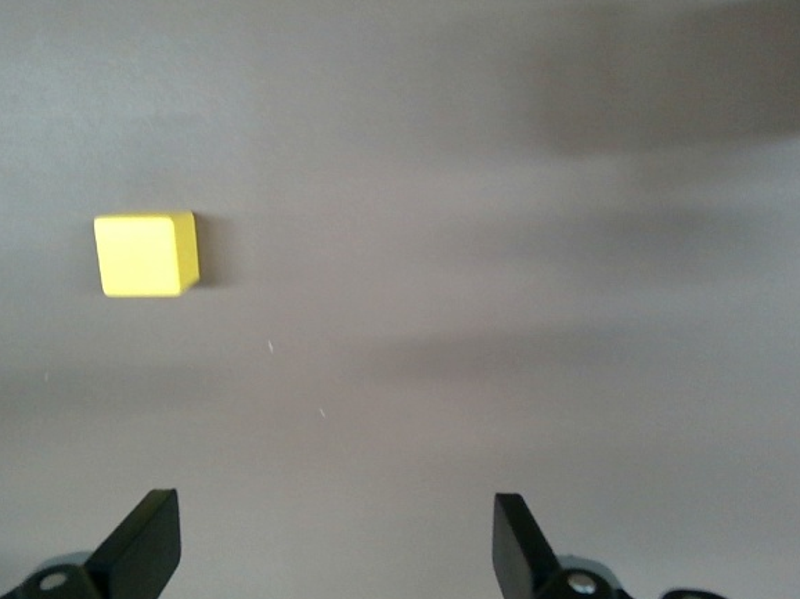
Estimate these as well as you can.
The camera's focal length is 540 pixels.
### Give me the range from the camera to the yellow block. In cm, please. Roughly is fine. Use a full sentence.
The range from the camera to the yellow block is 34 centimeters.

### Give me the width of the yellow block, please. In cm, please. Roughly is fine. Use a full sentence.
From the image, the width of the yellow block is estimated at 6 centimeters.

